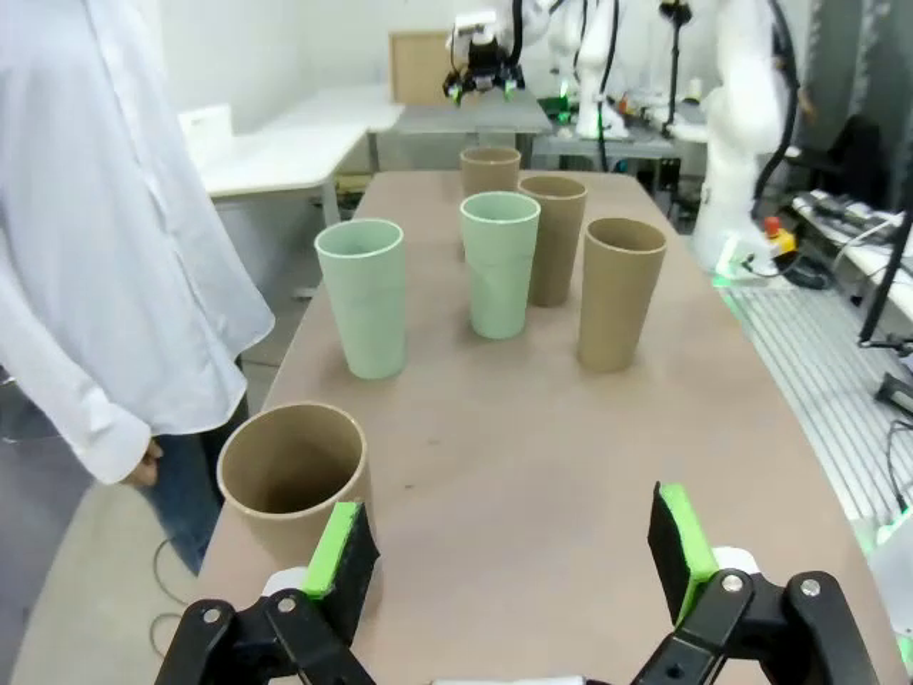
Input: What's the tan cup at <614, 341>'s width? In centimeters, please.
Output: around 7 cm
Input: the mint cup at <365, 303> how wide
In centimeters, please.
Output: around 8 cm
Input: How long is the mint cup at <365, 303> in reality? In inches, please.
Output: around 7 in
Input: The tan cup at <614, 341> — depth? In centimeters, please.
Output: around 55 cm
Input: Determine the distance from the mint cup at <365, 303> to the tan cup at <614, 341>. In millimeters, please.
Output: around 266 mm
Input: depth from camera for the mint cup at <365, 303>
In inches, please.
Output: around 20 in
